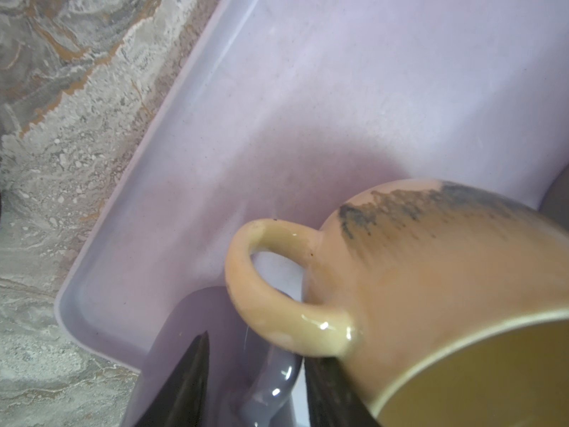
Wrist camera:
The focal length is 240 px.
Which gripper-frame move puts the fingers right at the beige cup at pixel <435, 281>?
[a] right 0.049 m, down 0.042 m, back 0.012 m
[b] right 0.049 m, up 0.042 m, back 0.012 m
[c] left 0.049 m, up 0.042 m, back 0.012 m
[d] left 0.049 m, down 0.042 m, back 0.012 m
b
